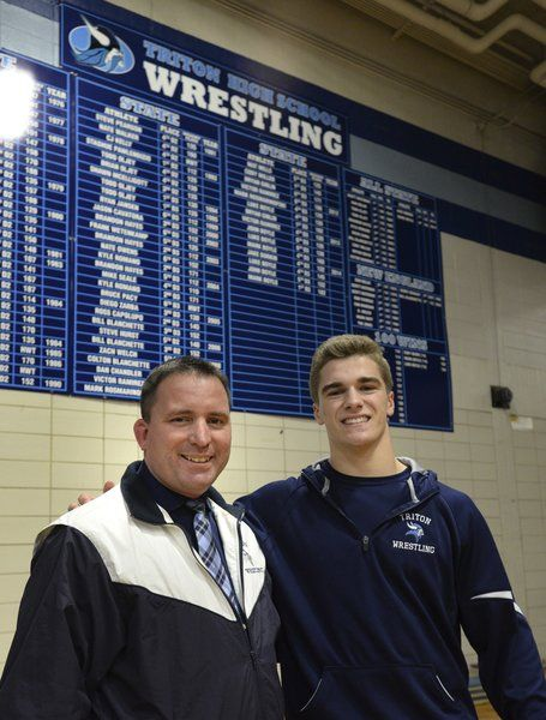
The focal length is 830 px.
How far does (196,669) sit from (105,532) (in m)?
0.34

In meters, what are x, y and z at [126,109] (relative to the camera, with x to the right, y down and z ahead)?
(-0.79, -1.35, 4.49)

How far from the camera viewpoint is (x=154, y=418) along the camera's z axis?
1.99m

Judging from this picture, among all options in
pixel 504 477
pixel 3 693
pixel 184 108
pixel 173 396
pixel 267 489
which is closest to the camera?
pixel 3 693

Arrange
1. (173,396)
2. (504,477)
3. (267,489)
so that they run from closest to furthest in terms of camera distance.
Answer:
(173,396) < (267,489) < (504,477)

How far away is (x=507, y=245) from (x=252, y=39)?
106 inches

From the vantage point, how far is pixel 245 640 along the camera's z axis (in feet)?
6.00

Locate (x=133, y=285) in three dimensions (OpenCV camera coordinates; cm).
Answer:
(-72, -39, 431)

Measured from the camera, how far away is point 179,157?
185 inches

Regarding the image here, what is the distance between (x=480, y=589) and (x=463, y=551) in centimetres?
11

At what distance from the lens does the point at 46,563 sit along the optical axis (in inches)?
66.0

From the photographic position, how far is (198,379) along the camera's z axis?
6.52ft

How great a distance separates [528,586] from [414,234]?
2656 mm

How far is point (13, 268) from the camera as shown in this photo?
152 inches

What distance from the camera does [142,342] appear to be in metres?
4.26

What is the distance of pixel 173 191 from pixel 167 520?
305 cm

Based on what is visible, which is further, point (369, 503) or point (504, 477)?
point (504, 477)

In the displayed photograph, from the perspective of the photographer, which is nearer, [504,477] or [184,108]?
[184,108]

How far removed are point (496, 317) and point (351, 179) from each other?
1.67 meters

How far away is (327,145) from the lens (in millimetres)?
5520

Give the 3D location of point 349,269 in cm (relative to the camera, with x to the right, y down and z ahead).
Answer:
(51, -60, 548)

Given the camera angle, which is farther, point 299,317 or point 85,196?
point 299,317

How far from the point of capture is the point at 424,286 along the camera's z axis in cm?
595
